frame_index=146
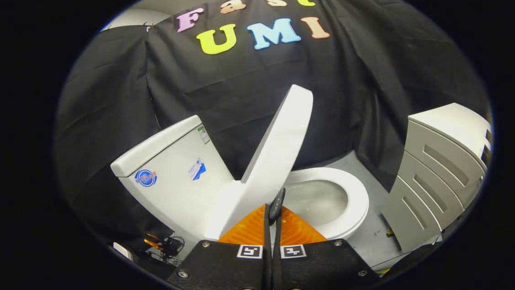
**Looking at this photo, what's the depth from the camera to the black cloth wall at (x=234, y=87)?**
915 millimetres

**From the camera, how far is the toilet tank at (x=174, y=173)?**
284 millimetres

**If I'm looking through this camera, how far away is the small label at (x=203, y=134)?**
447 millimetres

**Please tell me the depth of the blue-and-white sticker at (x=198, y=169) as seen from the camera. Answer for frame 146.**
370 millimetres

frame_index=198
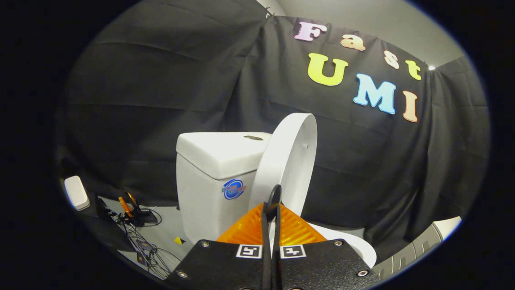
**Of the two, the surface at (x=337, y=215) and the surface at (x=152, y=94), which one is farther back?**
the surface at (x=337, y=215)

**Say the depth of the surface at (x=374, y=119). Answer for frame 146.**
824 millimetres

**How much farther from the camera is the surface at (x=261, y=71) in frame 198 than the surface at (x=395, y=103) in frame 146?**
344 millimetres

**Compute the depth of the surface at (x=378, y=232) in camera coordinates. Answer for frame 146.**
381 millimetres

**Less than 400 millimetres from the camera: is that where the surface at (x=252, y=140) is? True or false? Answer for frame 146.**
false

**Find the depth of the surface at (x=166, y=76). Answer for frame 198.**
586 millimetres

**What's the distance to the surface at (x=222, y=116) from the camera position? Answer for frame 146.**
969 millimetres

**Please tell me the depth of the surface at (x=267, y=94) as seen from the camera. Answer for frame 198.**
941 millimetres

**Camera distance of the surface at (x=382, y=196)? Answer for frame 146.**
568 millimetres

